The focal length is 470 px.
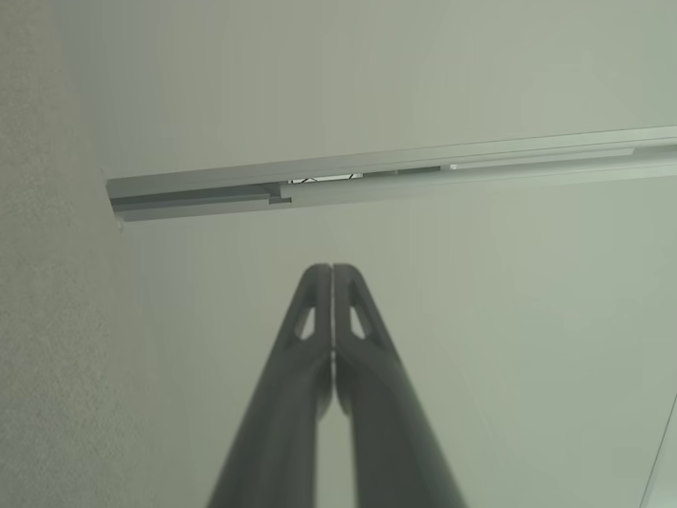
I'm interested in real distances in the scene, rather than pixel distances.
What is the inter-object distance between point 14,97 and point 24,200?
0.186 ft

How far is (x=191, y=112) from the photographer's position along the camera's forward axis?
618mm

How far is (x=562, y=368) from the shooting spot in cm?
87.3

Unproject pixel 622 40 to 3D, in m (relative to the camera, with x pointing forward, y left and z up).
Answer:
(0.590, -0.372, 0.279)

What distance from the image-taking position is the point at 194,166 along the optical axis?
0.657m

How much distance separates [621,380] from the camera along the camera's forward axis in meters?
0.894

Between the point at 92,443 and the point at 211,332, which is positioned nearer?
the point at 92,443

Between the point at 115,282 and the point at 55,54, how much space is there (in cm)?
16.6

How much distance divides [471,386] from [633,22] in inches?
25.12

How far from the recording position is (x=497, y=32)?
0.581 metres

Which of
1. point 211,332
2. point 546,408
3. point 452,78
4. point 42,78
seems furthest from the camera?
point 546,408

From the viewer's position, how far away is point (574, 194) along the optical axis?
0.709 m

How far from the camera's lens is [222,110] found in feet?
2.029

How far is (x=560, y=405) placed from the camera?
36.15 inches

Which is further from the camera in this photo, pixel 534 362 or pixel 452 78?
pixel 534 362

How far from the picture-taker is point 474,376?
875 mm

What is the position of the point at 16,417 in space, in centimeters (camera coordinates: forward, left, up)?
(23.2, 15.7, -8.0)

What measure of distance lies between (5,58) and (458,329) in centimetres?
73.6

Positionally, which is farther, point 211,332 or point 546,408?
point 546,408

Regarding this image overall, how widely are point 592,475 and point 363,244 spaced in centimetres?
74.3

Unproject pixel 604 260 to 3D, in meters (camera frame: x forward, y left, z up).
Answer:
(0.765, -0.428, -0.010)

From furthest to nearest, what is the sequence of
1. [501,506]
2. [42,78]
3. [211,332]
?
[501,506], [211,332], [42,78]
